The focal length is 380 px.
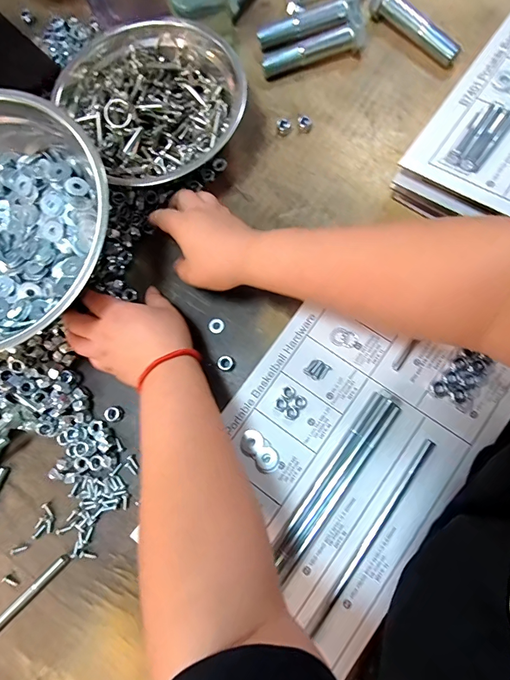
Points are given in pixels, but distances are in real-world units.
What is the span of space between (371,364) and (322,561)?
192 millimetres

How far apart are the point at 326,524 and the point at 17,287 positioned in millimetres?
387

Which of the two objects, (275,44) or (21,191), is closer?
(21,191)

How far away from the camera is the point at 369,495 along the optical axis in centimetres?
36.1

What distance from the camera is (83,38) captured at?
0.515m

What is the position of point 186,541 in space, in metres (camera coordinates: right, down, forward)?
(-0.045, 0.132, 0.250)

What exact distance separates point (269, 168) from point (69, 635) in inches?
20.87

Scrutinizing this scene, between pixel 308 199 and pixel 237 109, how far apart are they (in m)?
0.124

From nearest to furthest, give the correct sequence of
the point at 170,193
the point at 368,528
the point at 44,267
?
the point at 368,528 < the point at 44,267 < the point at 170,193

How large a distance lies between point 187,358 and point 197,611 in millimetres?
188

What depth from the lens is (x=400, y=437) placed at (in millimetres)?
369

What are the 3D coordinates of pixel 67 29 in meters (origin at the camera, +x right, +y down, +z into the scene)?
(-0.254, -0.420, 0.517)

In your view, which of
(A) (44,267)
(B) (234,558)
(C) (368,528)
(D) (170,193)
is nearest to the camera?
(B) (234,558)

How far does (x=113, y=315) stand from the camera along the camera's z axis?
0.363 meters

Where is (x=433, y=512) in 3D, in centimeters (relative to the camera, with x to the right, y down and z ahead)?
(16.6, 16.0, 35.6)

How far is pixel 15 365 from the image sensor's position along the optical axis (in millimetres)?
395

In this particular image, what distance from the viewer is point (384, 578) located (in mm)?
345

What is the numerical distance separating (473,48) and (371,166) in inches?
7.98

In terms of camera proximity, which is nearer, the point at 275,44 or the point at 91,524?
the point at 91,524

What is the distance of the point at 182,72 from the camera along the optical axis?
0.448 m

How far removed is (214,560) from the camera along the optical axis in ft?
0.813

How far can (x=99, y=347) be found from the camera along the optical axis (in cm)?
37.1

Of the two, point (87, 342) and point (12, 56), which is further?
point (12, 56)
